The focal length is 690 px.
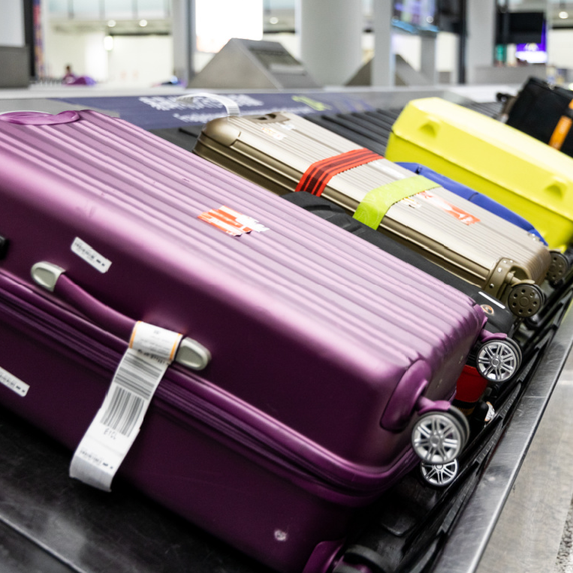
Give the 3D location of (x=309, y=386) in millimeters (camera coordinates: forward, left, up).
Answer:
(815, -27, -117)

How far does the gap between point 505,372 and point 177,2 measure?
840 centimetres

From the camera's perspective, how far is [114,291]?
0.90 m

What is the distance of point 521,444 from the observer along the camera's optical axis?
1133 mm

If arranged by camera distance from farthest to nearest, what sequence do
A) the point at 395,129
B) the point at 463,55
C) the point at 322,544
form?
the point at 463,55
the point at 395,129
the point at 322,544

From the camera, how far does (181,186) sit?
1130 mm

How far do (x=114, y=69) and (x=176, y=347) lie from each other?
28.1 meters

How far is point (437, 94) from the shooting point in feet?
21.9

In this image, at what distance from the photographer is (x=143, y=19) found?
2409 cm

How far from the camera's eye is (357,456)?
2.68ft

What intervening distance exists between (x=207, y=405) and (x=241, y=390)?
5 centimetres

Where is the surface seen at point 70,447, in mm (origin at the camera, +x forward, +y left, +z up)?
(1006, 313, -233)

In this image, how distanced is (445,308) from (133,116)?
171 centimetres

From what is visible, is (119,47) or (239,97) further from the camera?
(119,47)

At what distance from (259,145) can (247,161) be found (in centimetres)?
5

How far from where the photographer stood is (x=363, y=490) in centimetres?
83

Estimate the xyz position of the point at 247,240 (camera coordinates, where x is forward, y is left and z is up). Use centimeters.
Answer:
(100, 6, 7)

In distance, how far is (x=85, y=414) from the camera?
968 millimetres

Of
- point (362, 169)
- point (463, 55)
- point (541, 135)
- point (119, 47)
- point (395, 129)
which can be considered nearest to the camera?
point (362, 169)

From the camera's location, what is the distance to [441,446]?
0.78 m

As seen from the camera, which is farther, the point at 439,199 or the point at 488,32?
the point at 488,32

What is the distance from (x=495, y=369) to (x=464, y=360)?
57 millimetres

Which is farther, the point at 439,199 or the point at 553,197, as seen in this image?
the point at 553,197
